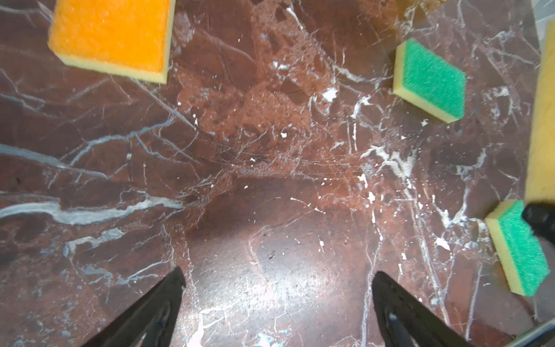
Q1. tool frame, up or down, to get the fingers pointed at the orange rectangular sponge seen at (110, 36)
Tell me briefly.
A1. Move the gripper up.

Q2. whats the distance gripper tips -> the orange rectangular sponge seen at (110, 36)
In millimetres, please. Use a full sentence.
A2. The Euclidean distance from the gripper fingertips to the orange rectangular sponge seen at (110, 36) is 199 mm.

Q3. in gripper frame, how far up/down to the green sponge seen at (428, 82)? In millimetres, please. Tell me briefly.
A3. It's 72 mm up.

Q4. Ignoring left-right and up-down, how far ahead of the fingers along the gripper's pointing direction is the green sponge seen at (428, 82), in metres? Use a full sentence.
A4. Ignoring sideways offset, the green sponge seen at (428, 82) is ahead of the fingertips along the gripper's pointing direction by 0.22 m.

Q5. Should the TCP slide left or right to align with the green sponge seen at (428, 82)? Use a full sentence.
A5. To center on the green sponge seen at (428, 82), the arm must translate right.

